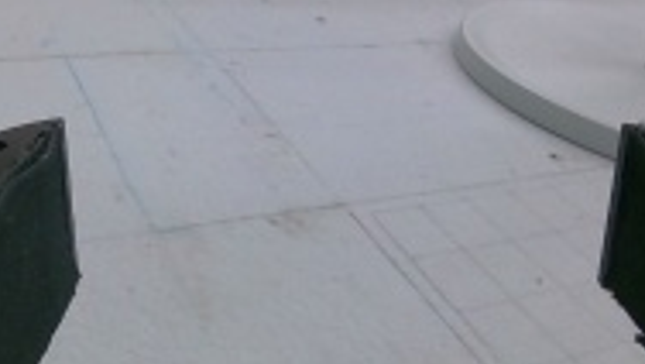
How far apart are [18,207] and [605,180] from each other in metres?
0.26

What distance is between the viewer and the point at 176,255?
212 millimetres

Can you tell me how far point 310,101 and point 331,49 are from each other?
0.206 feet

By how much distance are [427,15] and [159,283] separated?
296 mm

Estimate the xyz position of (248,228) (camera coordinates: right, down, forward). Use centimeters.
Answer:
(-2.3, 1.4, 22.9)

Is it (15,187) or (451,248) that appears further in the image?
(451,248)

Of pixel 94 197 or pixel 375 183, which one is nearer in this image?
pixel 94 197

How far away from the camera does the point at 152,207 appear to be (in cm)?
22.8

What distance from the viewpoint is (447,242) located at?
24.2cm

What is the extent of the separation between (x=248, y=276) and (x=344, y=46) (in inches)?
7.69

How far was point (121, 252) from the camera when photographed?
0.682 feet

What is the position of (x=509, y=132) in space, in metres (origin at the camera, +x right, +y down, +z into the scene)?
(0.078, -0.022, 0.321)

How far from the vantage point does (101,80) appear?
0.30 m

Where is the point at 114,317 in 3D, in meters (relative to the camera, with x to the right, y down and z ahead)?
(-0.052, 0.034, 0.187)

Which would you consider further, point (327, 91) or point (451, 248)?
point (327, 91)

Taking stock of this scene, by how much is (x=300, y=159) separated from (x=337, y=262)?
2.29 inches

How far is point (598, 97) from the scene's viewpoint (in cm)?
34.1

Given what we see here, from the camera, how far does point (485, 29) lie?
396 millimetres

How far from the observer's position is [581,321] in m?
0.22

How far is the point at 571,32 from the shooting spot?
420mm

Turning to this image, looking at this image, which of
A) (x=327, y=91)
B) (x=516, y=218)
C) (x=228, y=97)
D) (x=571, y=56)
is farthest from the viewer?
(x=571, y=56)

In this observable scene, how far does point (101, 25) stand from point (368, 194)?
0.557 feet

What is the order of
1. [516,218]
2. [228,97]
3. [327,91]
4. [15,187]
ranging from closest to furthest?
1. [15,187]
2. [516,218]
3. [228,97]
4. [327,91]
